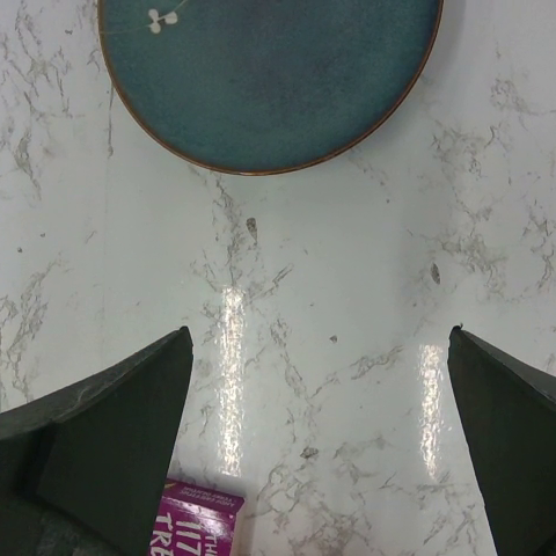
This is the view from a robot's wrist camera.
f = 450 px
gripper pushed 40 cm where it points... still short of the plate seen at (x=269, y=70)?
no
Could you work out how far sideways the hand needs to shift to line up with the plate seen at (x=269, y=70)?
3.2 cm to the left
